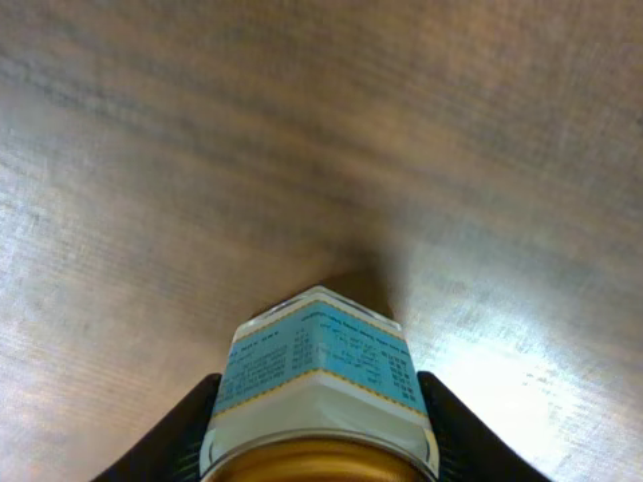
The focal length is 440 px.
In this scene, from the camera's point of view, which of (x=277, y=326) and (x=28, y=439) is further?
(x=28, y=439)

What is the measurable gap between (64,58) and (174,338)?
0.066m

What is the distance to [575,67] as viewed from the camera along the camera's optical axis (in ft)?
0.274

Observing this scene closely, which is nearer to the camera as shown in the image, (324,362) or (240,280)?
(324,362)

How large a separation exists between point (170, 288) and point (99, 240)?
1.9cm

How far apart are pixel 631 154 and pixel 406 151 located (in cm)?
4.7

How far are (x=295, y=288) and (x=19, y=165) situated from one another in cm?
6.5

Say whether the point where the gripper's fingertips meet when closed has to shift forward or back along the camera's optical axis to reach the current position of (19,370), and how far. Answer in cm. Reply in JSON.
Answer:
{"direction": "forward", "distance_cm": 1.8}

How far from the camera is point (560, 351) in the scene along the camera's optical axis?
0.109 meters

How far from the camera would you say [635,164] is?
9.1cm

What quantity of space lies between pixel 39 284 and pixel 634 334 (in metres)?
0.146

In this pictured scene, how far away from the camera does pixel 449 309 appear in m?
0.105

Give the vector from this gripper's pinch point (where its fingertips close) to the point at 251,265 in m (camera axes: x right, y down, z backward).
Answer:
(-0.016, -0.028, -0.006)

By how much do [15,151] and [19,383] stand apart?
0.064m

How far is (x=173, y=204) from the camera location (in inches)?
3.75

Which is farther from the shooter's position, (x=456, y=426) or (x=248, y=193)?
(x=248, y=193)

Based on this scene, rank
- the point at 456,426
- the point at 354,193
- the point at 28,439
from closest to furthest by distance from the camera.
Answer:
the point at 456,426
the point at 354,193
the point at 28,439

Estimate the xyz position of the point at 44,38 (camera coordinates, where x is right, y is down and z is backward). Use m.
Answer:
(-0.053, -0.039, -0.083)

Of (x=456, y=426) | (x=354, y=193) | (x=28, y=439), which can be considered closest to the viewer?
(x=456, y=426)

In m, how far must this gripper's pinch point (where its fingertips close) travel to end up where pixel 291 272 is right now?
0.028

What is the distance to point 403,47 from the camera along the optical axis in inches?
3.25

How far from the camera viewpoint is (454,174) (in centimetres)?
9.2

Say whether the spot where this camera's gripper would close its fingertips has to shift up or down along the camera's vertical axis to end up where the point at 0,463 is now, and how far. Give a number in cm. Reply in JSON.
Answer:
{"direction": "down", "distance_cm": 3.1}

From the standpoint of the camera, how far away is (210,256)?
100mm

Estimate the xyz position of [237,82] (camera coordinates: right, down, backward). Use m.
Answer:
(-0.016, -0.031, -0.085)

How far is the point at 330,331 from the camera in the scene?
0.272 ft

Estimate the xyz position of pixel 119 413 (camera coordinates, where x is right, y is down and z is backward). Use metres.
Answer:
(-0.055, 0.047, -0.119)
